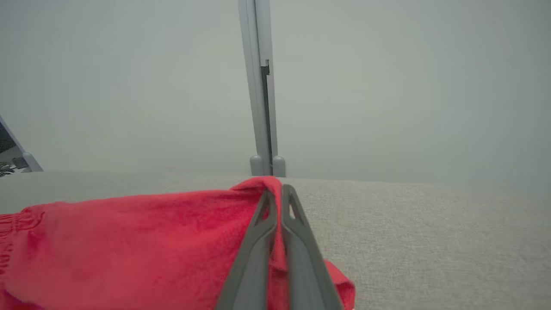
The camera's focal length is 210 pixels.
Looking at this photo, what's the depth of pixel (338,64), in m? Roughly 0.493 meters.
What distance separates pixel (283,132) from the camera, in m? 0.616 meters, roughly.
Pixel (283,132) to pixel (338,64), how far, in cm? The distance is about 22.3 centimeters.
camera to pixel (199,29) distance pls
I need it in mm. Somewhere near 503 millimeters.
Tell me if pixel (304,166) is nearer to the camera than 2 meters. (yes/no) Yes
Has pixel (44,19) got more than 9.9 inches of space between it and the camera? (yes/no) Yes
